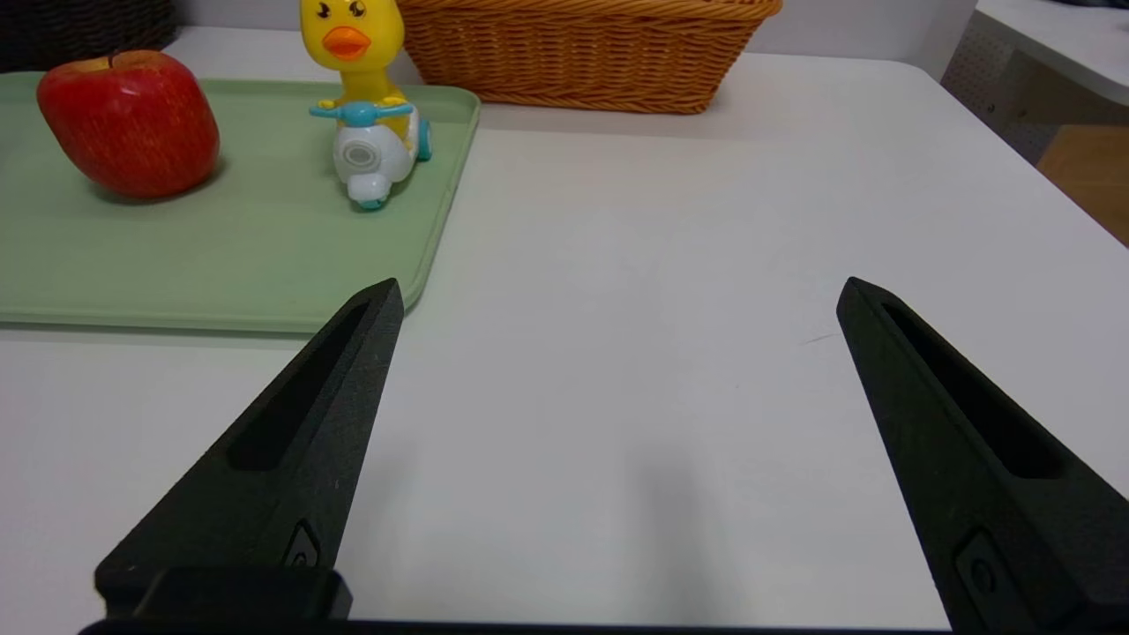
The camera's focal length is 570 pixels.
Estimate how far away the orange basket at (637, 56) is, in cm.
41.6
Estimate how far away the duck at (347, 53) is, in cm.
28.2
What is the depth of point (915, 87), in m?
0.511
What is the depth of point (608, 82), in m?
0.429
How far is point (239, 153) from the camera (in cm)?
37.7
